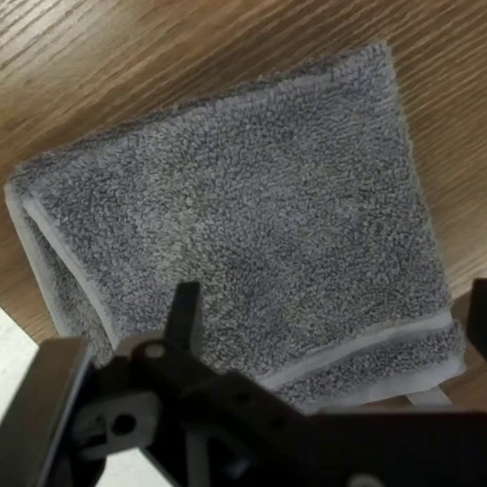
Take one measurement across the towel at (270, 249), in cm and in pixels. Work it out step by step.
True size ~ 19.5 cm
Edge pixels: (48, 307), (427, 209)
Size in pixels = sqrt((427 - 48)**2 + (307 - 209)**2) = 391 px
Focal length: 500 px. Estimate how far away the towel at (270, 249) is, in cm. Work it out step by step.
Depth = focal length * true size / size in pixels = 500 * 19.5 / 391 = 24.9 cm
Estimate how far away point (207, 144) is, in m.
0.219
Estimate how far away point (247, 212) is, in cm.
23.4
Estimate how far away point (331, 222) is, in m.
0.238
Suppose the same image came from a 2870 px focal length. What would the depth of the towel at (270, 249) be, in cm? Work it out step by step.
Depth = focal length * true size / size in pixels = 2870 * 19.5 / 391 = 143.1 cm
